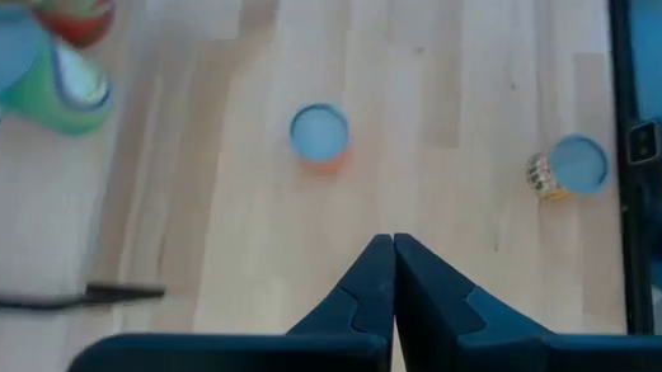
The range from the camera to the orange-red can at column 319, row 136 is 44.1cm.
Of point column 380, row 259 and point column 178, row 267, the more remote from the camera is point column 178, row 267.
From the camera's viewpoint, the farther of point column 470, row 292 and point column 491, row 88 is point column 491, row 88.
The camera is separated from point column 512, row 244 by 46.3cm.
The distance between the lens and point column 587, row 196 is 47.0cm.
distance from point column 380, row 259 to the orange-red can at column 319, row 136 is roughly 36.0cm
